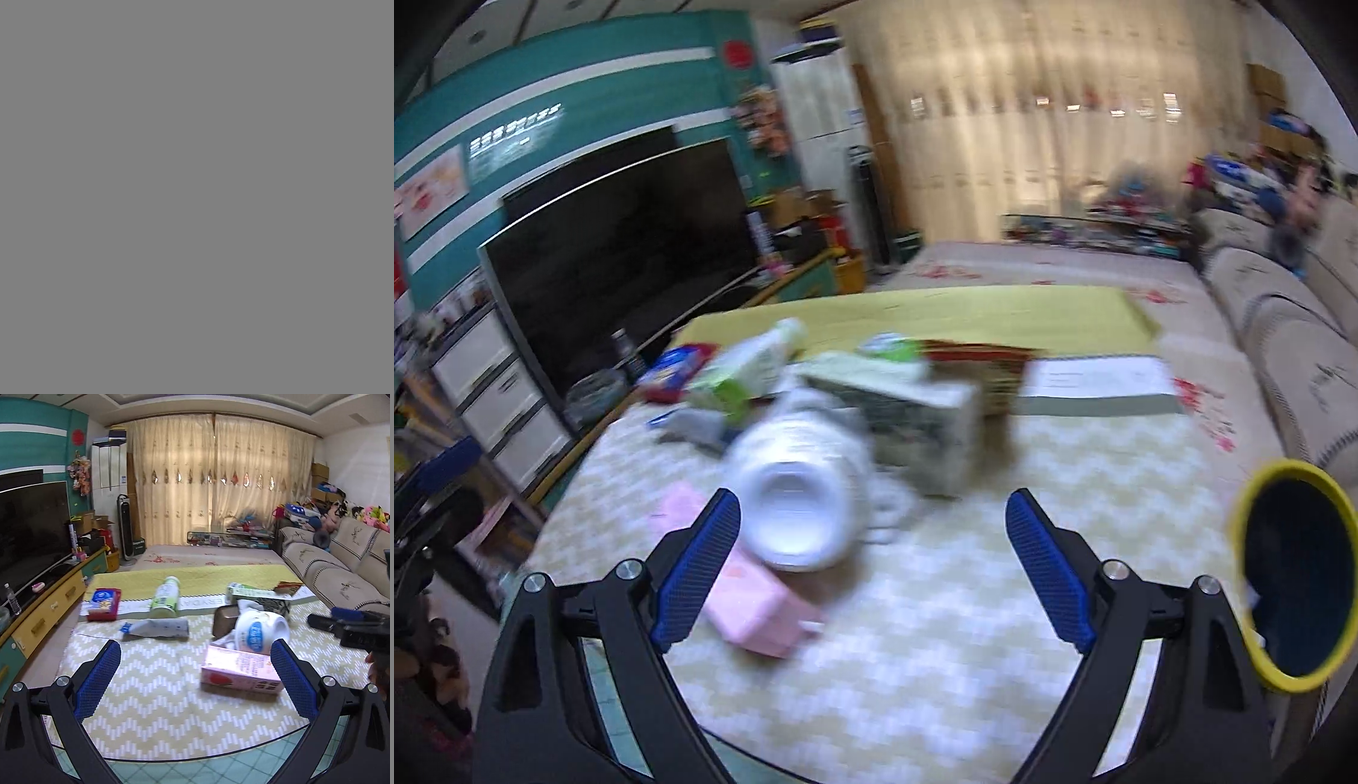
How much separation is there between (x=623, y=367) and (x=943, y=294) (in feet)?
4.975

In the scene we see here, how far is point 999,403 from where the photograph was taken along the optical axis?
0.800 ft

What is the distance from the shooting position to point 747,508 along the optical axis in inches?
6.45

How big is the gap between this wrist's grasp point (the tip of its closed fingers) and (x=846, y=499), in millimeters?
45

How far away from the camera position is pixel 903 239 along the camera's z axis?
252.5 cm

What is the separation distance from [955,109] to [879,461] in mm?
2831

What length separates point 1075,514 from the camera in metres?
0.198

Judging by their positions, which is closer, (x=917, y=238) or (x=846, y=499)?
(x=846, y=499)

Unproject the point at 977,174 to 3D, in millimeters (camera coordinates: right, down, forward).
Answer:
(784, -1639, 2321)

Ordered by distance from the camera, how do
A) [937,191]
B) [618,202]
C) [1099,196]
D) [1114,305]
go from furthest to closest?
1. [937,191]
2. [1099,196]
3. [618,202]
4. [1114,305]

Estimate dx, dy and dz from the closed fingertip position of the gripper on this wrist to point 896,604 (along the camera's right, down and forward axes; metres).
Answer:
(0.013, 0.080, 0.055)

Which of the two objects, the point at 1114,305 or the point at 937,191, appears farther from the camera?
the point at 937,191

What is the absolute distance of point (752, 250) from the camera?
198.6cm

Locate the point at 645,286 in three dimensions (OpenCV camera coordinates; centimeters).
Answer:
(-108.9, -52.7, 148.1)

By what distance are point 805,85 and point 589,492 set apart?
8.838ft

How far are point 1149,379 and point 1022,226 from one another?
2445 millimetres

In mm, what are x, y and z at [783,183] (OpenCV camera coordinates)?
(-641, -1530, 2303)

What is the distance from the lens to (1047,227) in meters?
2.119

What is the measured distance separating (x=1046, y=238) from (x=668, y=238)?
2.257 metres

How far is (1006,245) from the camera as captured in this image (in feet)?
7.255

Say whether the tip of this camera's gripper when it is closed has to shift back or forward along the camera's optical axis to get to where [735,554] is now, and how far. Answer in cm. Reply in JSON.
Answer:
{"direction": "forward", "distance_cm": 4.5}

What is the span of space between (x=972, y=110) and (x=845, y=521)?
2877 mm

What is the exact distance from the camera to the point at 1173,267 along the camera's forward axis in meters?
1.538

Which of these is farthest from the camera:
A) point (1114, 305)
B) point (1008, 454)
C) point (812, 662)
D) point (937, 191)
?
point (937, 191)

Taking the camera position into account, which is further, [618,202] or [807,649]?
[618,202]

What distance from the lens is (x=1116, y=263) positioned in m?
1.671

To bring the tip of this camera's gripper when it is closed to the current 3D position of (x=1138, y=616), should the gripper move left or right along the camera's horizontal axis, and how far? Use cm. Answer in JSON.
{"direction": "right", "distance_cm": 5.3}
